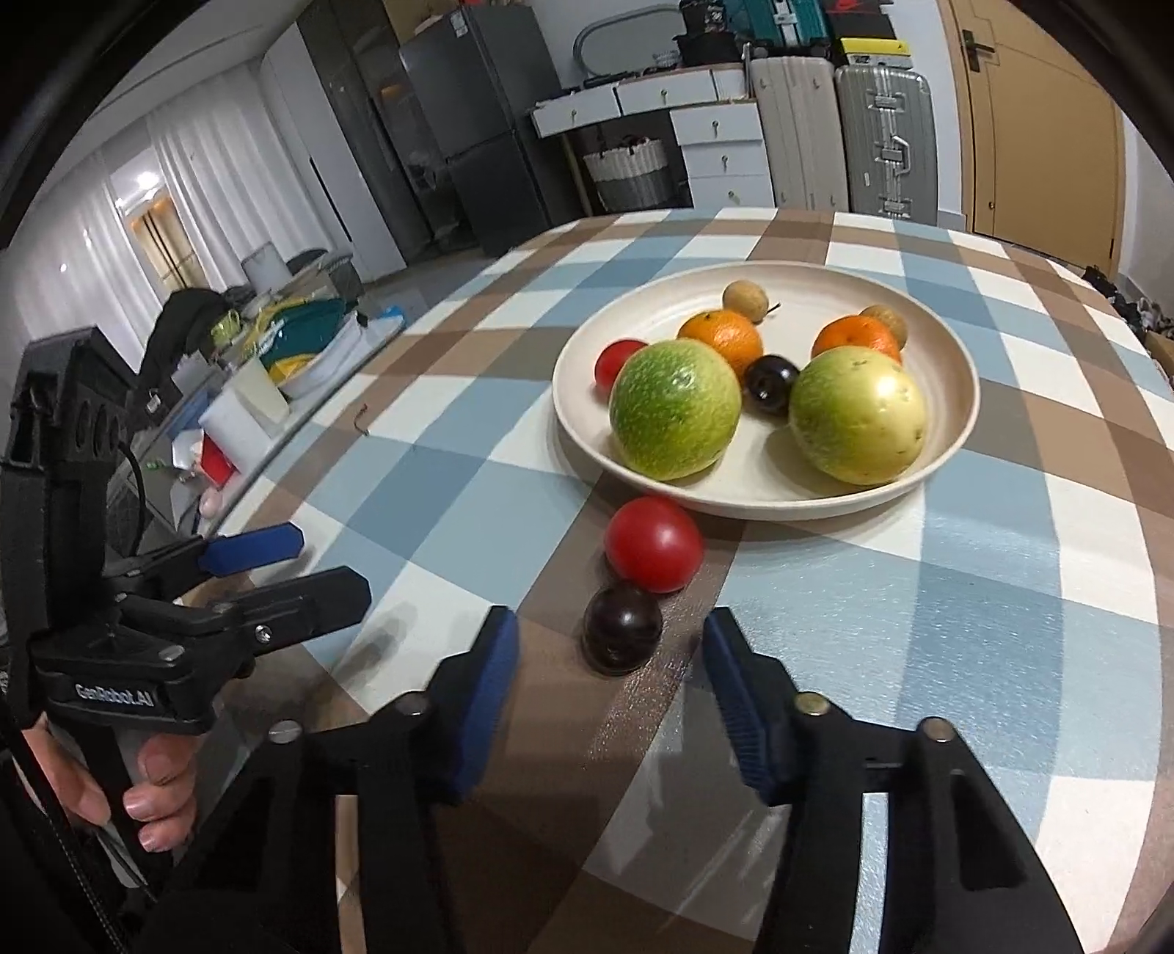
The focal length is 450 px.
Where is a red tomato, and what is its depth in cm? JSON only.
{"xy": [654, 544], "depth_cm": 13.7}
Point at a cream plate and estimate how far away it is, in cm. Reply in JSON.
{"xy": [760, 478], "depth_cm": 17.0}
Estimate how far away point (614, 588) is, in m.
0.134
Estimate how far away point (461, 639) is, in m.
0.160
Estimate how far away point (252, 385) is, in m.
0.552
